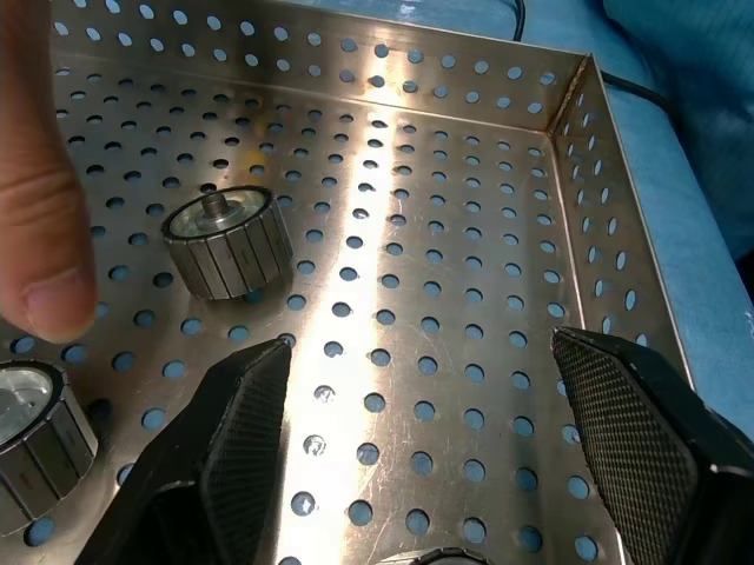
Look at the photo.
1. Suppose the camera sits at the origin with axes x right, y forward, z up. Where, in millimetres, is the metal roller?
(-42, 127, 13)
